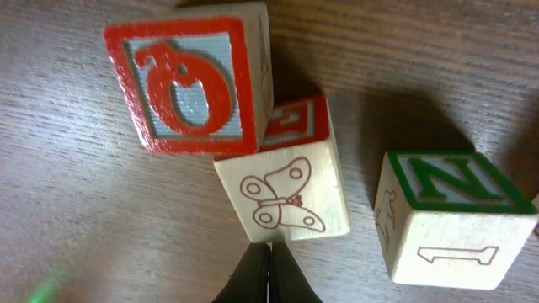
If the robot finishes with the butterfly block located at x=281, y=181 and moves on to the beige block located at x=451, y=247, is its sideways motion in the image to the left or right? right
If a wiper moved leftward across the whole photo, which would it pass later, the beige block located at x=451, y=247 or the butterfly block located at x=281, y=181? the butterfly block
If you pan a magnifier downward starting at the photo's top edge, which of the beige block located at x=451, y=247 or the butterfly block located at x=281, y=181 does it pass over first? the butterfly block
